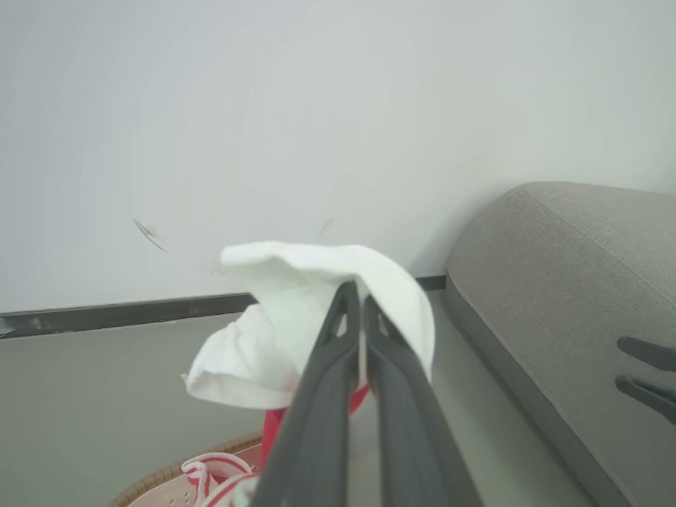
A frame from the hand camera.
the surface at (419,31) depth value (centimetres)	39.0
distance from the surface at (112,25) to the surface at (203,170) (centimetres)	16.3
estimated depth of the surface at (564,289) (centimetres)	45.7
